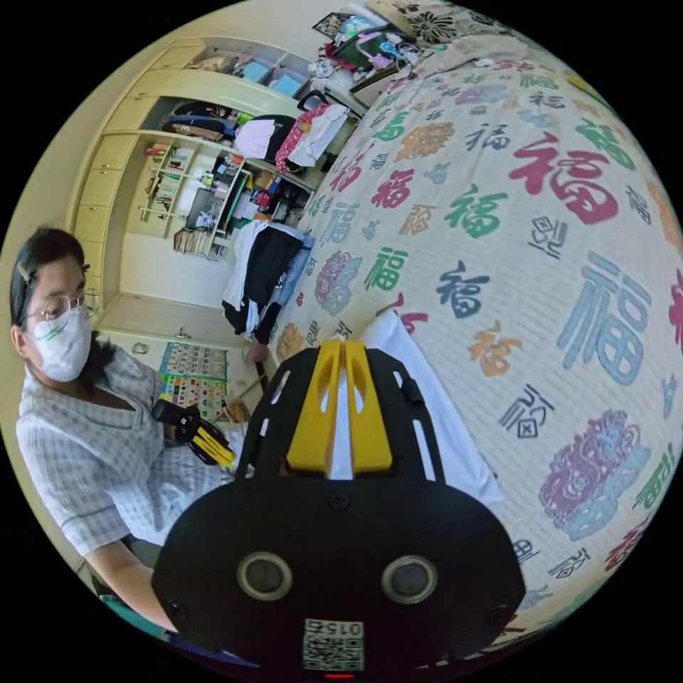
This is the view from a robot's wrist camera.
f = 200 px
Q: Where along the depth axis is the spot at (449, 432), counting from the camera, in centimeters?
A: 24.5cm
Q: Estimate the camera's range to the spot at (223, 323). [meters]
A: 2.499m
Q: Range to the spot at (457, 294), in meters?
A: 0.258m
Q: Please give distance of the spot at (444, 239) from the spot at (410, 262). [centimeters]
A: 7.2cm
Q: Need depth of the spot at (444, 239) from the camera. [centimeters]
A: 27.6cm
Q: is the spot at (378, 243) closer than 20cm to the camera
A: no
